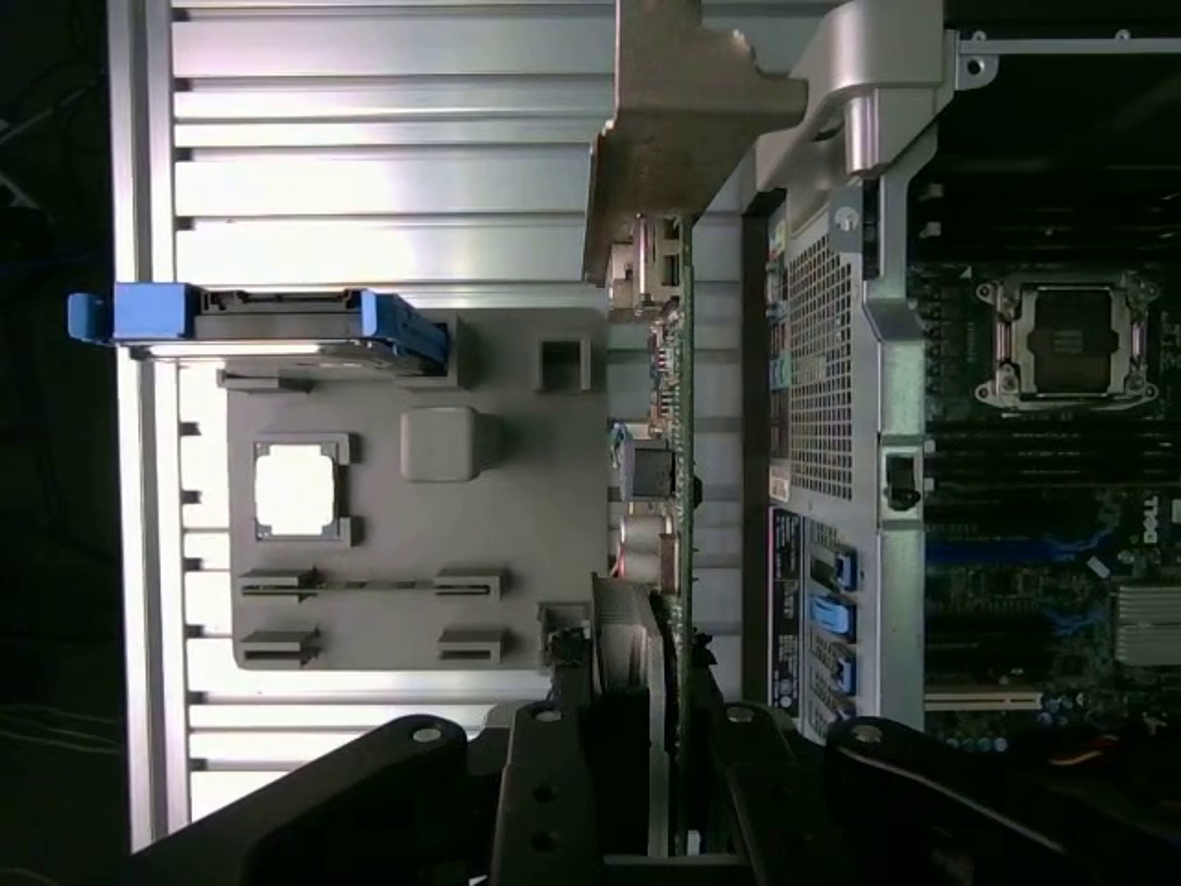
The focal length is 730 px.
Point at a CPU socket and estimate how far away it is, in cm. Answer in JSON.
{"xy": [1073, 336], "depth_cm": 39.7}
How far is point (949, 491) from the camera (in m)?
0.40
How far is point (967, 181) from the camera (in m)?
0.39
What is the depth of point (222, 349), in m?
0.27
